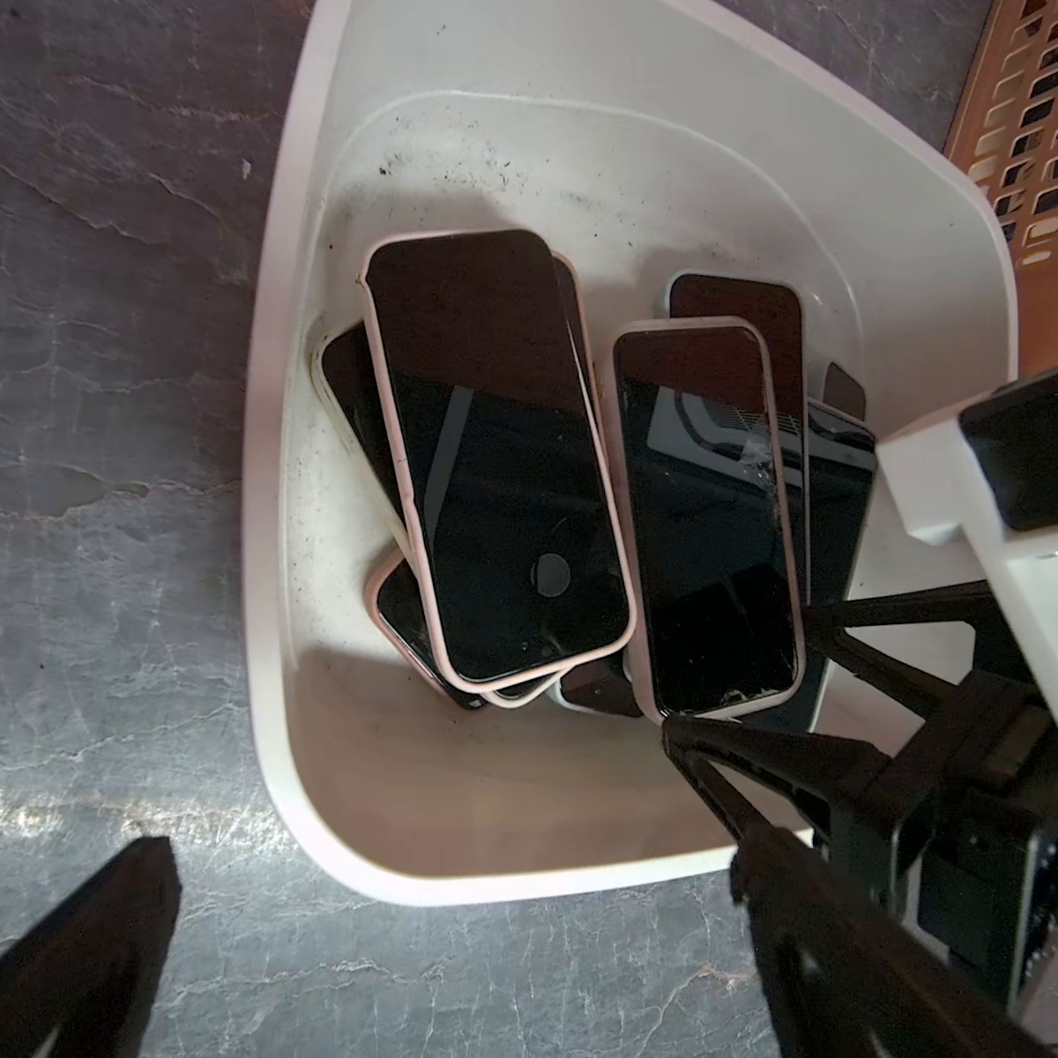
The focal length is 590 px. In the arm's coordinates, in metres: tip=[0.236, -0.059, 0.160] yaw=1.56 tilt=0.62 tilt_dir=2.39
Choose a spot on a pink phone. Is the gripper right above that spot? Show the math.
Pink phone: pixel (517, 545)
Where the gripper would land: (301, 659)
Offset right in the picture ≈ 0.066 m
Offset up in the picture ≈ 0.040 m
Picture right, in the arm's axes = (cos(yaw), sin(yaw)) = (cos(1.56), sin(1.56)) = (0.011, 1.000)
Picture up, in the arm's axes = (-sin(yaw), cos(yaw)) = (-1.000, 0.011)
Move = offset right × picture right + offset up × picture up = 0.066 × (0.011, 1.000) + 0.040 × (-1.000, 0.011) = (-0.039, 0.066) m
Target = tip + move = (0.236, -0.059) + (-0.039, 0.066) = (0.197, 0.007) m
Length of the move = √((-0.039)² + 0.066²) = 0.077 m
Lined up (within 0.02 m)? 0.077 ≥ 0.02, so no
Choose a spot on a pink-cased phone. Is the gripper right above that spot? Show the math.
Pink-cased phone: pixel (558, 666)
Where the gripper would land: (301, 659)
Offset right in the picture ≈ 0.078 m
Offset up in the picture ≈ 0.001 m
Picture right, in the arm's axes = (cos(yaw), sin(yaw)) = (cos(1.56), sin(1.56)) = (0.011, 1.000)
Picture up, in the arm's axes = (-sin(yaw), cos(yaw)) = (-1.000, 0.011)
Move = offset right × picture right + offset up × picture up = 0.078 × (0.011, 1.000) + 0.001 × (-1.000, 0.011) = (0.000, 0.078) m
Target = tip + move = (0.236, -0.059) + (0.000, 0.078) = (0.236, 0.019) m
Length of the move = √(0.000² + 0.078²) = 0.078 m
Lined up (within 0.02 m)? 0.078 ≥ 0.02, so no
